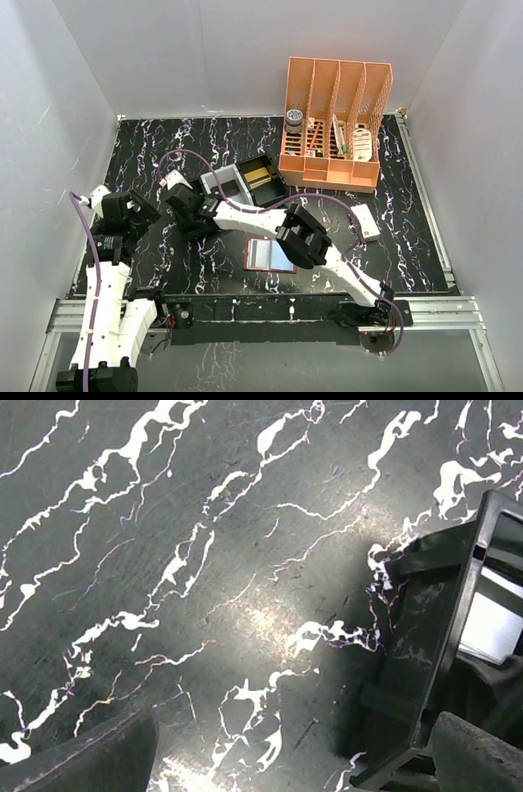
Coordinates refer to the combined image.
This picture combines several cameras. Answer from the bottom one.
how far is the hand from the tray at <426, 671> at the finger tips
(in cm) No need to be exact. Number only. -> 13
